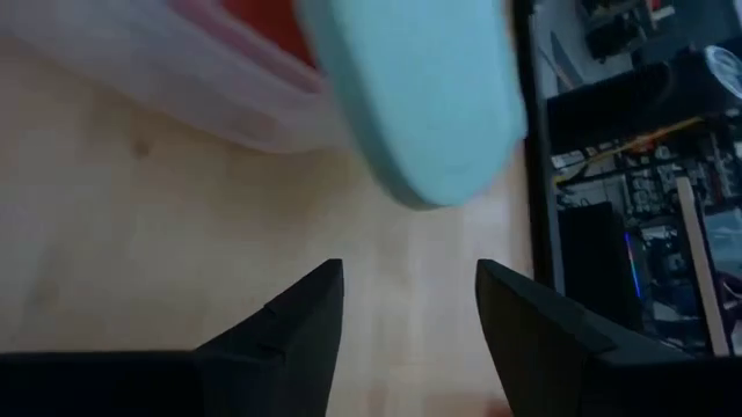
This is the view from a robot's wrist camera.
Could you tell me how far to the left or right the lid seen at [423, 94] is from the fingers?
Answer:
Right by 0.3 cm
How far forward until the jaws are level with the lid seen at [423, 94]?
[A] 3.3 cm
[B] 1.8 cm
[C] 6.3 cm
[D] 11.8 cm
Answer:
B
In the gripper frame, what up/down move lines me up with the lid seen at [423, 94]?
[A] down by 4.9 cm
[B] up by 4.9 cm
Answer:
B
